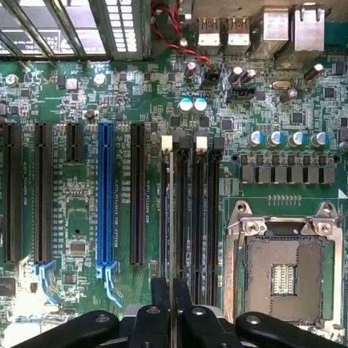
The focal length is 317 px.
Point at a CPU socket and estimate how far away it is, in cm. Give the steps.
Position in the image: (283, 273)
Edges: (224, 269), (341, 271)
Span in pixels = √((341 − 224)² + (271 − 269)²) = 117 px
Physical span ≈ 7.6 cm
Distance from the camera = focal length × physical span ÷ span in pixels = 317 × 7.6 ÷ 117 = 20.6 cm
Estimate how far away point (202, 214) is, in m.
0.204
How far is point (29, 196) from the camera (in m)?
0.208
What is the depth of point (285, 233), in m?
0.204
